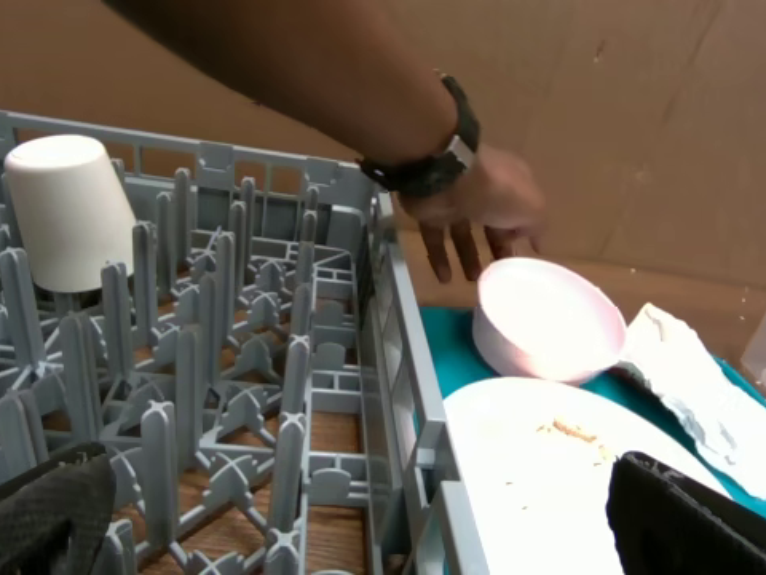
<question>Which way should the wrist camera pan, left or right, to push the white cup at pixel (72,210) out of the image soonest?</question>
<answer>Right</answer>
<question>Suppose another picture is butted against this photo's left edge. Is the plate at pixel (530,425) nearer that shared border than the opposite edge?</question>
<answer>No</answer>
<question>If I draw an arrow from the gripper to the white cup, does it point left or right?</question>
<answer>Left</answer>
